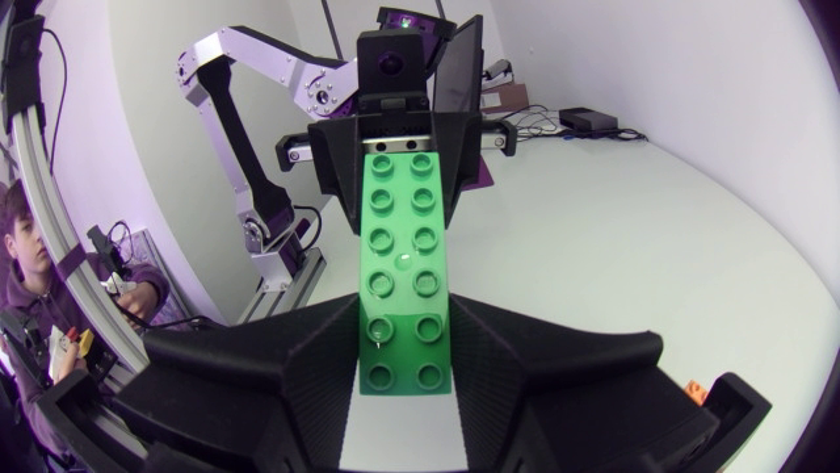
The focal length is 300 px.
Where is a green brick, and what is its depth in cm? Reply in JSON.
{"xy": [403, 287], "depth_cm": 10.8}
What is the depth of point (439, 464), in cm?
19.2
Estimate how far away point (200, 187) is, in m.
1.187
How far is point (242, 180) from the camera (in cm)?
38.0
